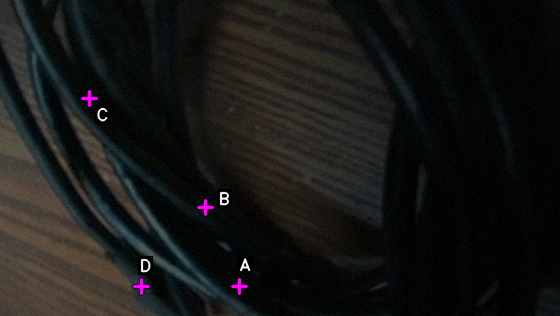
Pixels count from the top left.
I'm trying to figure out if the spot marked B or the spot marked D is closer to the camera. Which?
the spot marked B
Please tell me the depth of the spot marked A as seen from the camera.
12 cm
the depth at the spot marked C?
11 cm
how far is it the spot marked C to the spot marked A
5 cm
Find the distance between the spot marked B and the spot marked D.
4 cm
